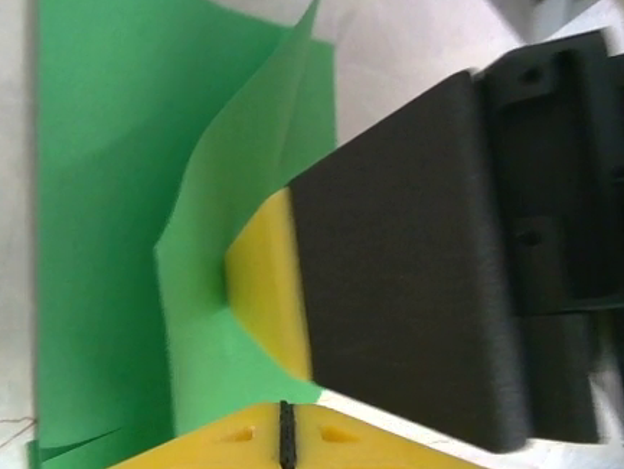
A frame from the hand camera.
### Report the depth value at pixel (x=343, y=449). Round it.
About 7 cm from the camera.

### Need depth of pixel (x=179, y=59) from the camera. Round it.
14 cm from the camera.

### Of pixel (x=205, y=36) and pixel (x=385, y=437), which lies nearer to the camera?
Pixel (x=385, y=437), I think.

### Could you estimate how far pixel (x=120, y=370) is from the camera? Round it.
Maybe 13 cm.

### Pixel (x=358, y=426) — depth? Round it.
Depth: 8 cm.

